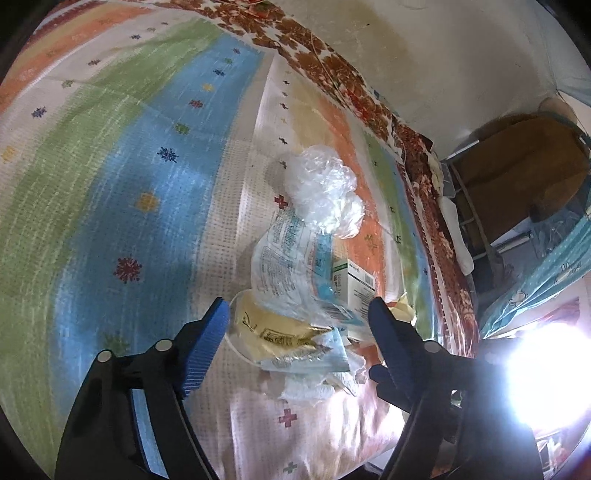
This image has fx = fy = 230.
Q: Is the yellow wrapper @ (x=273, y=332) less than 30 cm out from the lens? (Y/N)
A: Y
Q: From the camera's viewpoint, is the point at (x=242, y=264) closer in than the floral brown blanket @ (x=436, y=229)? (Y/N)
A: Y
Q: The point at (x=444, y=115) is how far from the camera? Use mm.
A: 883
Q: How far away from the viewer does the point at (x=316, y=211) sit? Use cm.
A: 24.7
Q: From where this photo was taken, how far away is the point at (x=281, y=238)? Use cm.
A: 24.8
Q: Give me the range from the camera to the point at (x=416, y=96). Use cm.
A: 82.9
